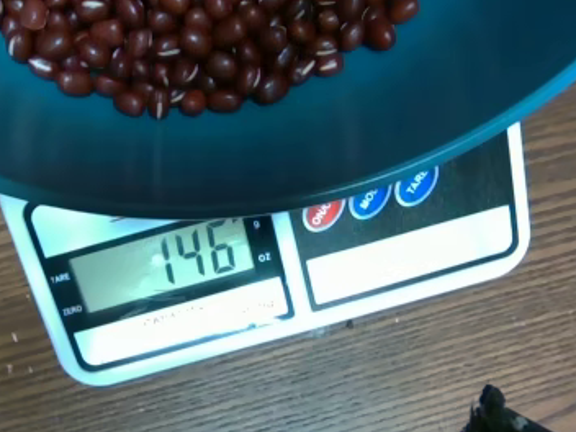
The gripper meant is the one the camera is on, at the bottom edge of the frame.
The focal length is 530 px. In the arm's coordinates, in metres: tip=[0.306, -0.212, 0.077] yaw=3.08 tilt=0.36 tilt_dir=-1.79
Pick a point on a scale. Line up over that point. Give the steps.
Scale: at (164, 292)
Where the gripper would land: (206, 329)
Error right in the picture ≈ -0.014 m
Error up in the picture ≈ 0.012 m
Picture right, in the arm's axes = (cos(yaw), sin(yaw)) = (cos(3.08), sin(3.08)) = (-0.998, 0.062)
Picture up, in the arm's axes = (-sin(yaw), cos(yaw)) = (-0.062, -0.998)
Move = error right × picture right + error up × picture up = -0.014 × (-0.998, 0.062) + 0.012 × (-0.062, -0.998) = (0.013, -0.013) m
Goal = tip + move = (0.306, -0.212) + (0.013, -0.013) = (0.319, -0.225) m
Distance to move = √(0.013² + (-0.013)²) = 0.018 m
Lined up before the move (within 0.02 m)? 0.018 < 0.02, so yes
